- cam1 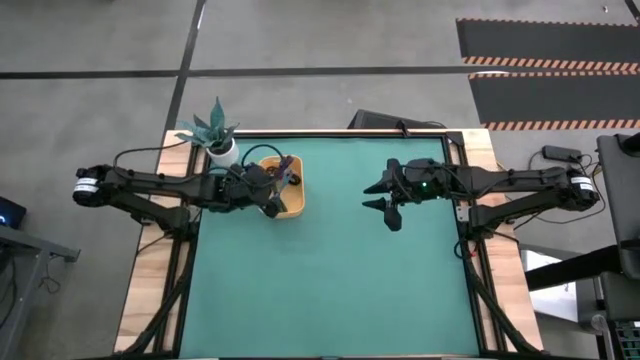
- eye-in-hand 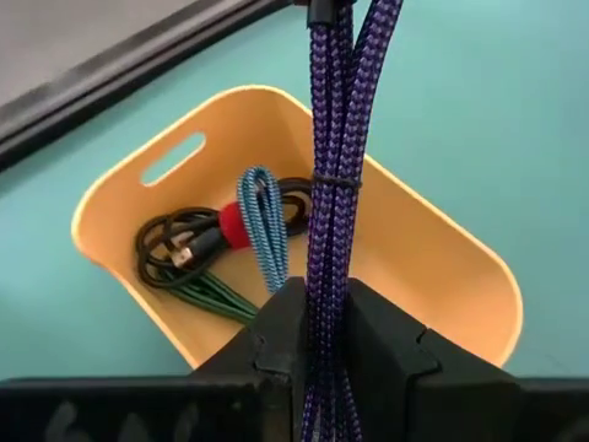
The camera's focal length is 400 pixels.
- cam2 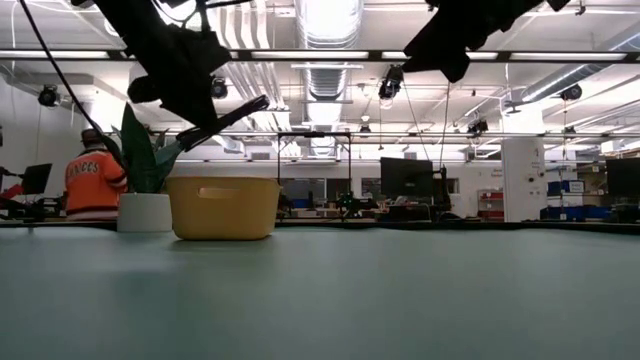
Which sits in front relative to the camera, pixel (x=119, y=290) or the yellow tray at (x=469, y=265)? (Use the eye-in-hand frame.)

The yellow tray at (x=469, y=265) is closer.

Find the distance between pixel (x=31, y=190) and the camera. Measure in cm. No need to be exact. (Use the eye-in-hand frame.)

Maybe 31 centimetres.

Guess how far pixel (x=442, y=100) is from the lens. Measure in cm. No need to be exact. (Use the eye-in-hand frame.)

Its depth is about 34 centimetres.

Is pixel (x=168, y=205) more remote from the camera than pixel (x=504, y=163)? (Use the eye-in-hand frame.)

No

